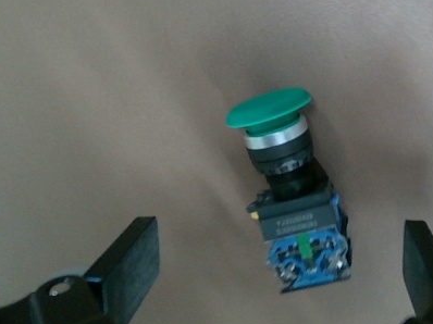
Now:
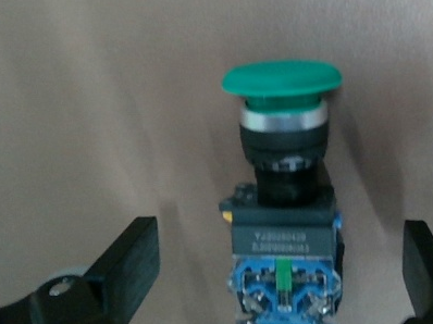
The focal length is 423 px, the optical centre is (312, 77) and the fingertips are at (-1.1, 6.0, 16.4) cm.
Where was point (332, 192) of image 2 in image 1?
[327, 180]
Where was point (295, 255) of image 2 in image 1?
[308, 230]
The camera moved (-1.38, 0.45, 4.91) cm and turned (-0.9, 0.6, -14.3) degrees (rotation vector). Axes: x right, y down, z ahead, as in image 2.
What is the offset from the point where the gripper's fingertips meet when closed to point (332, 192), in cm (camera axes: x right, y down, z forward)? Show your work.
Match in image 1: (327, 180)
Lens distortion: small
Without the rotation = (327, 180) rotated by (0.9, -0.6, 14.3) degrees = (298, 173)
Shift in x = 298 − 332 = -34 px
Pixels from centre = 298 − 312 = -14 px
Depth = (focal length × move right − pixels from centre × move ahead) ÷ shift = (423 × (-1.38) − (-14) × 4.91) ÷ (-34) = (-583.74 − (-68.74)) ÷ (-34) = -515 ÷ (-34) = 15.1 cm
Right of the camera = (x − centre x) × depth ÷ focal length = (332 − 312) × 15.1 ÷ 423 = 0.7 cm
Down from the camera = (y − centre y) × depth ÷ focal length = (192 − 77) × 15.1 ÷ 423 = 4.1 cm
From the fingertips = (right, down, depth) − fingertips = (0.7, 4.1, 15.1) − (-1.1, 6.0, 16.4) = (1.8, -1.9, -1.3) cm
If I closed now, would that point be between the fingertips? no
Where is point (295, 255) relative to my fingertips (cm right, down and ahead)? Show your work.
Match in image 1: (308, 230)
Lens distortion: small
Without the rotation = (308, 230) rotated by (0.9, -0.6, 14.3) degrees = (267, 216)
Shift in y = 216 − 255 = -39 px
Pixels from centre = 216 − 77 = 139 px
Depth = (focal length × move down − pixels from centre × move ahead) ÷ shift = (423 × 0.45 − 139 × 4.91) ÷ (-39) = (190.35 − 682.49) ÷ (-39) = -492.14 ÷ (-39) = 12.6 cm
Right of the camera = (x − centre x) × depth ÷ focal length = (295 − 312) × 12.6 ÷ 423 = -0.5 cm
Down from the camera = (y − centre y) × depth ÷ focal length = (255 − 77) × 12.6 ÷ 423 = 5.3 cm
From the fingertips = (right, down, depth) − fingertips = (-0.5, 5.3, 12.6) − (-1.1, 6.0, 16.4) = (0.6, -0.7, -3.8) cm
If I closed now, would that point be between the fingertips? maybe
